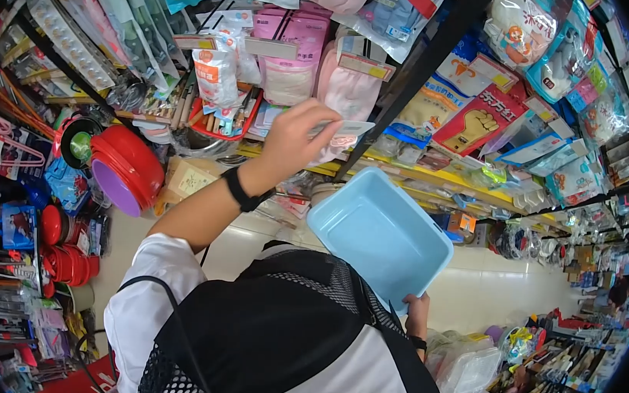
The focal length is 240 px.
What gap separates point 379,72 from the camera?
1.218 ft

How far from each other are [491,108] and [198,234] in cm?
65.9

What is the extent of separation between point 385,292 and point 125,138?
4.584 feet

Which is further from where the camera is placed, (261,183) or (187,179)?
(187,179)

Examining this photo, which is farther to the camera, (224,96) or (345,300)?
(224,96)

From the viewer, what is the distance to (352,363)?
0.178 meters

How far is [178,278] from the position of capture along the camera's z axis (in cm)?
19.4

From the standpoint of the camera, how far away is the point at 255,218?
140.5cm

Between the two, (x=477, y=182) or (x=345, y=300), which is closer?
(x=345, y=300)

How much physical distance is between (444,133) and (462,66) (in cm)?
24.5

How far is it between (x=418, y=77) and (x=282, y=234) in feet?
3.910

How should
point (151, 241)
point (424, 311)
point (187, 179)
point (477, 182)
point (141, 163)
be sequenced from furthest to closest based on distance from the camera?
point (187, 179) > point (141, 163) > point (477, 182) > point (424, 311) > point (151, 241)

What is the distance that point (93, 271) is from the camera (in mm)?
1020

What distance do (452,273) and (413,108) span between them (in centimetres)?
157.1

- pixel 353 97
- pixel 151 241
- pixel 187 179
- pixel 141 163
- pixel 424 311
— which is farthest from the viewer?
pixel 187 179

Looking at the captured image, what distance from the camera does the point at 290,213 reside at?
4.291 ft

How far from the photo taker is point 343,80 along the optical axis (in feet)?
1.689

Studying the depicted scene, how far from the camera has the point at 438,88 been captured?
0.433 m

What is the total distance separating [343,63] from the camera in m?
0.370

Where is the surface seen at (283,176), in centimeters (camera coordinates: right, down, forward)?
(-4.3, -2.8, 32.1)

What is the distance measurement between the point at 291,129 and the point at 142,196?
1.154 meters

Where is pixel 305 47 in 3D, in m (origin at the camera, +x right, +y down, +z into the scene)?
(-0.019, -0.358, 0.488)

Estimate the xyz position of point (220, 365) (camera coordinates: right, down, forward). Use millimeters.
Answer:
(-69, 131, 136)
